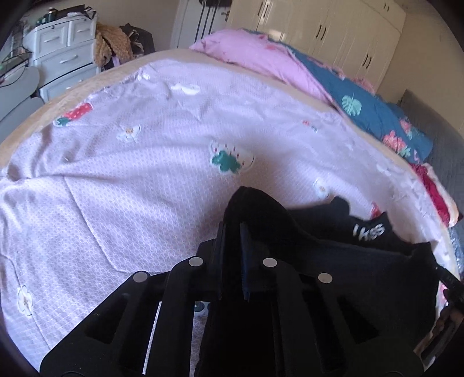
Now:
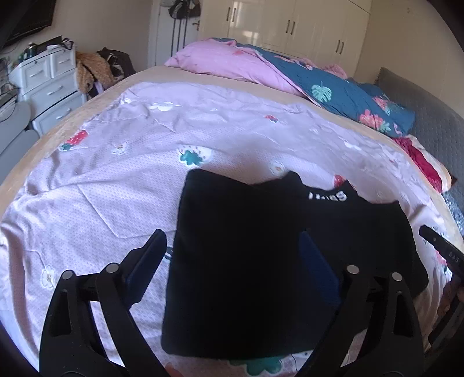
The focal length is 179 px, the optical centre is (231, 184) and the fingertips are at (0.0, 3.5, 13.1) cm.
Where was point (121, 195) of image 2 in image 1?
[123, 204]
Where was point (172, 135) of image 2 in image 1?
[199, 126]
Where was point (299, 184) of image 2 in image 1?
[346, 213]
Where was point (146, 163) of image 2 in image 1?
[164, 159]
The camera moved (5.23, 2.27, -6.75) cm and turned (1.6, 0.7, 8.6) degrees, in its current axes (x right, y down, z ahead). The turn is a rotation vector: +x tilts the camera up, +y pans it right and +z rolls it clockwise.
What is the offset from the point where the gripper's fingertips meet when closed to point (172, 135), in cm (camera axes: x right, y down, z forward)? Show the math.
Match in image 1: (199, 126)
Lens distortion: too large to triangulate
Estimated depth ~ 32.5 cm
Right of the camera ~ -11.5 cm
Down from the camera ~ -9.5 cm
From the fingertips = (right, down, depth) - fingertips = (-11.5, -9.5, 32.5) - (0.0, 3.5, 13.1) = (-11.5, -13.0, 19.4) cm
If I closed now, would that point be between the fingertips? no
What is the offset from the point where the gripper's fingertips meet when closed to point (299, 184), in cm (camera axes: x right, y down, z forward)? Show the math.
Match in image 1: (346, 213)
Lens distortion: too large to triangulate
Estimated depth ~ 27.5 cm
Right of the camera ~ 11.0 cm
Down from the camera ~ -0.1 cm
From the fingertips = (right, down, depth) - fingertips = (11.0, -0.1, 27.5) - (0.0, 3.5, 13.1) = (11.0, -3.6, 14.4) cm
If I closed now, would that point be between the fingertips? no
